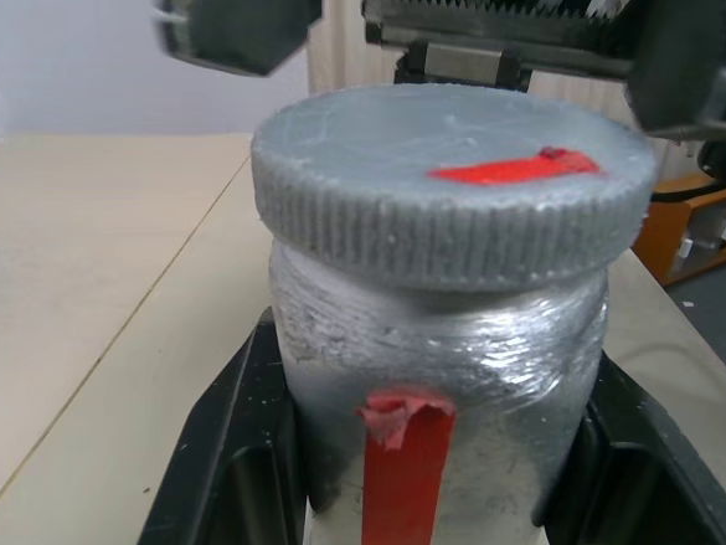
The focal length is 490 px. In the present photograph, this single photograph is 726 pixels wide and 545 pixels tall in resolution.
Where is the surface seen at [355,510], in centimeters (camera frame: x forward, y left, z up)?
(6.6, 0.1, -3.2)

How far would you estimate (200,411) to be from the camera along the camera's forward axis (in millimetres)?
63

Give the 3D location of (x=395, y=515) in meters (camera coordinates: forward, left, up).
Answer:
(0.063, -0.004, -0.032)

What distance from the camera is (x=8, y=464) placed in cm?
24.4

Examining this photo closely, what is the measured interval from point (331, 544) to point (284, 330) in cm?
3.7

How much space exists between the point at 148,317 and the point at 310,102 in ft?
1.035

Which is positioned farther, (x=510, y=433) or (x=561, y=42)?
(x=561, y=42)

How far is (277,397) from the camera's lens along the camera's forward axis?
63 millimetres

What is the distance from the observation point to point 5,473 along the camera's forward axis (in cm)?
24.0

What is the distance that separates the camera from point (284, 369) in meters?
0.066

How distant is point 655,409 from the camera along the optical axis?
6.4 cm

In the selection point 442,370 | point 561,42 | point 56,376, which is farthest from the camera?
point 56,376

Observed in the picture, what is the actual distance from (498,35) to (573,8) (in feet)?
0.049

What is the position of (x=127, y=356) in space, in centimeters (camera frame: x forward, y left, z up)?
(31.1, 15.1, -5.4)

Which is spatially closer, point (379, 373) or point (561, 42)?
point (379, 373)

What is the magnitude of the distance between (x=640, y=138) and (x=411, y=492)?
2.13 inches

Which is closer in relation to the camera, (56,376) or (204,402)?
(204,402)

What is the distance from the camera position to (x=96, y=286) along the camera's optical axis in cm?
37.7

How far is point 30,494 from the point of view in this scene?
23.0 cm

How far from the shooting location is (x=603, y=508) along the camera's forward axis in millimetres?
62

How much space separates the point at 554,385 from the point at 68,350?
33.9 cm

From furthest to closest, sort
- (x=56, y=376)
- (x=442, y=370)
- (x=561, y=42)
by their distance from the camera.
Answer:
(x=56, y=376)
(x=561, y=42)
(x=442, y=370)
